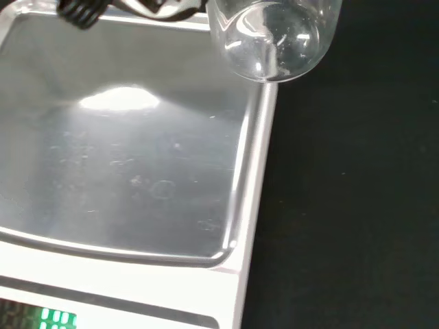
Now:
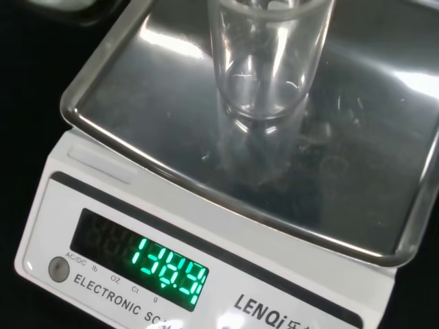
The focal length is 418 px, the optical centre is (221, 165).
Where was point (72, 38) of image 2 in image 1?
out of view
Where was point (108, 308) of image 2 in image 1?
out of view
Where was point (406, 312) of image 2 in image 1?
[282, 301]
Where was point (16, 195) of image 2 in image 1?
out of view
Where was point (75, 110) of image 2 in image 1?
out of view
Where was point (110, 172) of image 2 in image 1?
out of view
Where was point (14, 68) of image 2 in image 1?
out of view
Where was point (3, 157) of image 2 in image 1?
out of view
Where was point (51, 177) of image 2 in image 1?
out of view
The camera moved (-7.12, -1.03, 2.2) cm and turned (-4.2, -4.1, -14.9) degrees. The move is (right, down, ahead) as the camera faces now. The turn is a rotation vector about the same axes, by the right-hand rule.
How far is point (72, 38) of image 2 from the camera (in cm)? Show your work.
In image 1: out of view, so can't triangulate
Estimated depth ≈ 30.2 cm
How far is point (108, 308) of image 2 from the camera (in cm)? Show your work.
In image 1: out of view, so can't triangulate
Estimated depth ≈ 22.7 cm
